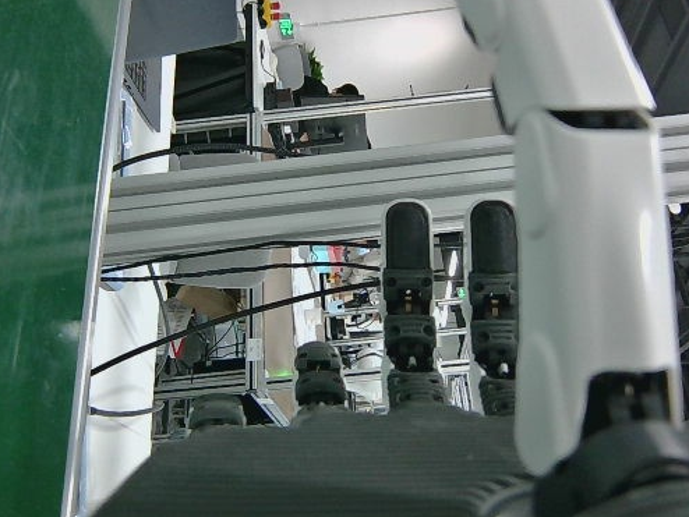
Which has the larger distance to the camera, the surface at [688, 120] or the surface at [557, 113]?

the surface at [688, 120]

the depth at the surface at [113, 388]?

975 mm

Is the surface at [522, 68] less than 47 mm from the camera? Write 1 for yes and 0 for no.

0

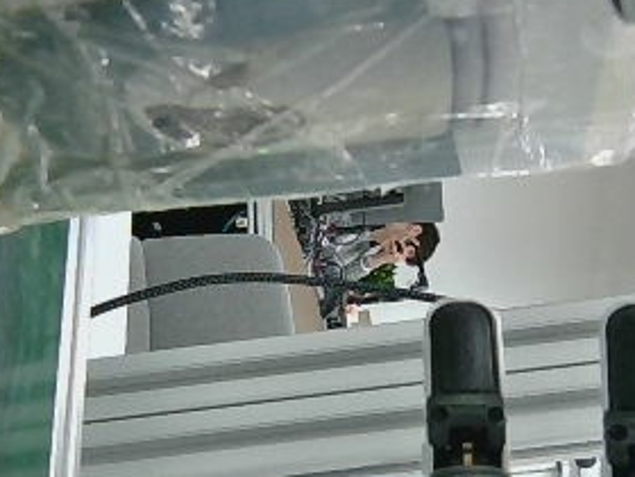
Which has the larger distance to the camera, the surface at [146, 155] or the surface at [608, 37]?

the surface at [146, 155]

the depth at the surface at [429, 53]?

170 mm

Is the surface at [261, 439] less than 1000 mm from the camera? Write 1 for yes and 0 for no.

1

